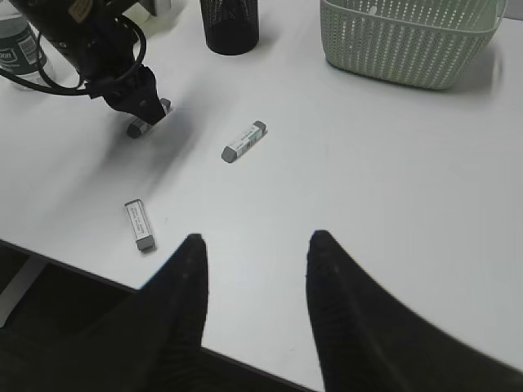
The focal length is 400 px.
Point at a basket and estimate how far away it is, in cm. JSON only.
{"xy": [409, 40], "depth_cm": 45.6}
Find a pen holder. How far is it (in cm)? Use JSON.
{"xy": [231, 24], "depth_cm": 52.4}
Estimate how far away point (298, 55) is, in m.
0.550
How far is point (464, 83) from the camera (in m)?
0.512
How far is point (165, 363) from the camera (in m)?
0.069
